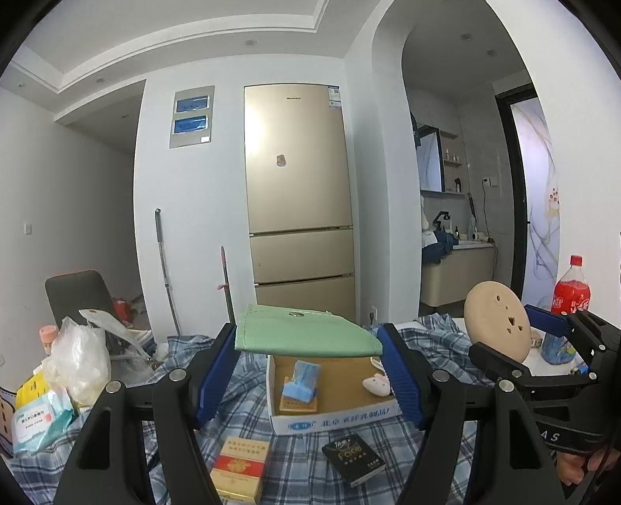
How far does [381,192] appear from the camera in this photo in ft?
4.621

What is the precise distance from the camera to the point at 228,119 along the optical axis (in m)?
1.503

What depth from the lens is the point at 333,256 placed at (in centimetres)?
122.7

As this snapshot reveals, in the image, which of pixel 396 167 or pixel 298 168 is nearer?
pixel 298 168

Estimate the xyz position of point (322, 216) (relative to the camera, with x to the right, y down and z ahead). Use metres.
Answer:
(0.059, -0.177, 1.193)

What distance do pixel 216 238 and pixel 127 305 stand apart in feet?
6.337

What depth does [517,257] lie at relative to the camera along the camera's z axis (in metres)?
1.457

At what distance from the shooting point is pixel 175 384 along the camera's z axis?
0.062 metres

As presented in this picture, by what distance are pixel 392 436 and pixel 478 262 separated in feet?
5.600

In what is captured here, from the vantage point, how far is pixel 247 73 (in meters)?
1.476

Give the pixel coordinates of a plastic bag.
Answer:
[78, 359]

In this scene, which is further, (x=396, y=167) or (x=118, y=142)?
(x=118, y=142)

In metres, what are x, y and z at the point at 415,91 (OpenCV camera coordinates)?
(0.980, -1.516, 1.740)

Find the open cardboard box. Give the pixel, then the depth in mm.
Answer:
[333,421], 252 mm

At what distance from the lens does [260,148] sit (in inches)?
43.28

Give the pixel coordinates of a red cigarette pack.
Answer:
(239, 468)

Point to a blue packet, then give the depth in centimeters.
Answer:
(302,381), 30.7 centimeters

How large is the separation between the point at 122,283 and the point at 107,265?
1.418 ft

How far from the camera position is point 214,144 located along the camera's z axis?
150.9 centimetres

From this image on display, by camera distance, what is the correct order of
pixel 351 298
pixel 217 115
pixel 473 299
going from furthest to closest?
1. pixel 217 115
2. pixel 351 298
3. pixel 473 299

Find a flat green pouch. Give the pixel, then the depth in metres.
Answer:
[302,330], 0.111 metres

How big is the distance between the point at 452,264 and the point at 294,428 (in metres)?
1.546
